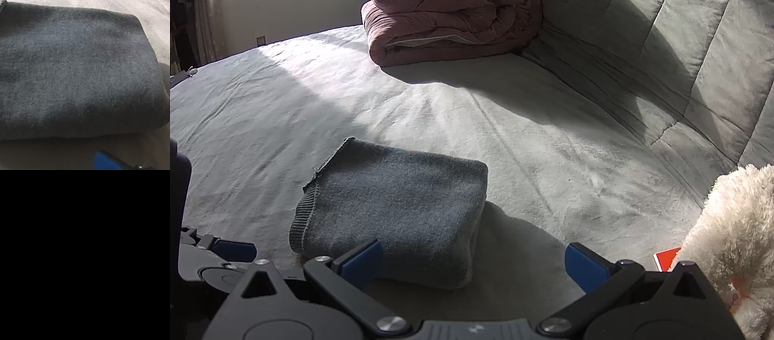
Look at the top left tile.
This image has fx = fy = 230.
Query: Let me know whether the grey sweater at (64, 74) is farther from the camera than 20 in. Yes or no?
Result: No.
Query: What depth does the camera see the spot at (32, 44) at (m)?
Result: 0.21 m.
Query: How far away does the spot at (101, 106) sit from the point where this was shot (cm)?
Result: 18 cm.
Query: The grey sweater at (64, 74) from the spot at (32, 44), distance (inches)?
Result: 2 in.
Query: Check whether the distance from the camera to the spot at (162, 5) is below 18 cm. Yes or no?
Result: No.
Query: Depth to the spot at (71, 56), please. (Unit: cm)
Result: 21 cm.
